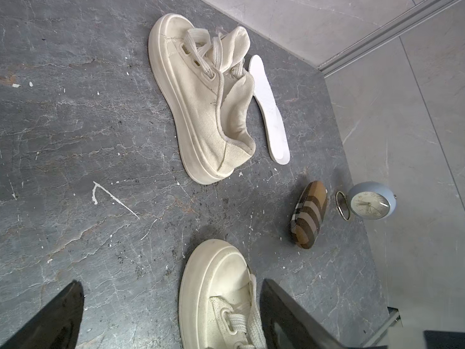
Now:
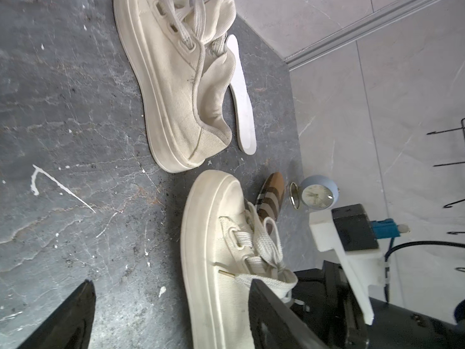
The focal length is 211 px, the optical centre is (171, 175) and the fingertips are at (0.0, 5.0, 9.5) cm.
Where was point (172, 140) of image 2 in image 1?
[201, 155]
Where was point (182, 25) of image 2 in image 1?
[203, 60]
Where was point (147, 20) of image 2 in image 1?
[175, 60]
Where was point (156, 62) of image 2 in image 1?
[184, 92]
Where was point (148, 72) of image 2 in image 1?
[178, 101]
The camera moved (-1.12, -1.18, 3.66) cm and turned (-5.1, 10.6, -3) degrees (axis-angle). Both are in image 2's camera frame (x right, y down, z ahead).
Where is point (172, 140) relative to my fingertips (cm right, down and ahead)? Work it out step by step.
Same point in image 1: (201, 155)
Lens distortion: small
With the camera's turn undone = (201, 155) rotated by (5.1, -10.6, 3) degrees = (163, 137)
Parallax in x = 163 - 172 = -9 px, too small to triangulate
Depth by eye: about 25.0 cm
Right of the camera = (x - centre x) * depth / focal length = (172 - 171) * 25.0 / 211 = 0.1 cm
Down from the camera = (y - centre y) * depth / focal length = (140 - 175) * 25.0 / 211 = -4.1 cm
From the fingertips = (right, down, depth) - fingertips = (0.1, -4.1, 25.0) - (0.0, 5.0, 9.5) = (0.1, -9.1, 15.5) cm
If I closed now, would that point be between the fingertips? no
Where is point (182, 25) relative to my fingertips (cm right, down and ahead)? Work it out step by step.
Same point in image 1: (203, 60)
Lens distortion: small
With the camera's turn undone = (203, 60) rotated by (5.1, -10.6, 3) degrees = (171, 37)
Parallax in y = 37 - 25 = 12 px
Pixels from centre = 37 - 175 = -138 px
Depth = (focal length * move down - pixels from centre * move ahead) / parallax = (211 * (-1.18) - (-138) * 3.66) / 12 = (-248.98 - (-505.08)) / 12 = 256.1 / 12 = 21.3 cm
Right of the camera: about 1.1 cm
Down from the camera: about -14.2 cm
From the fingertips = (right, down, depth) - fingertips = (1.1, -14.2, 21.3) - (0.0, 5.0, 9.5) = (1.1, -19.2, 11.8) cm
If I closed now, would that point be between the fingertips? no
